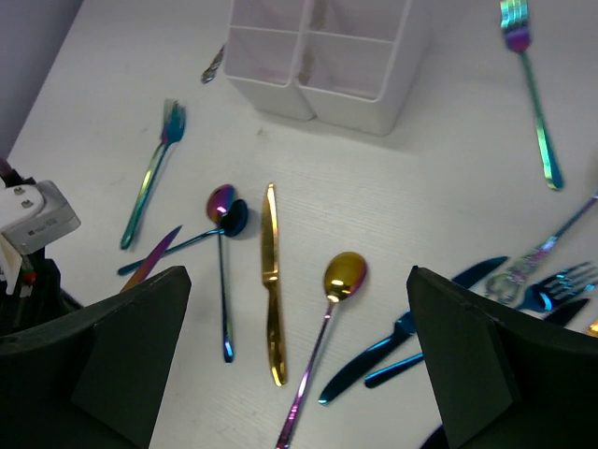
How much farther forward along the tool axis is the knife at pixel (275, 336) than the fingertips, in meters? 0.079 meters
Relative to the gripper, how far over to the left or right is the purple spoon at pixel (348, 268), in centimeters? 5.1 centimeters to the right
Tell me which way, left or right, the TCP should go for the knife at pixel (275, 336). left
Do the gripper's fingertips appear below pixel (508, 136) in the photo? yes
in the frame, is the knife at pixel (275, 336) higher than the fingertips no
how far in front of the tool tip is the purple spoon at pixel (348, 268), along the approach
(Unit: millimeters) 123 millimeters
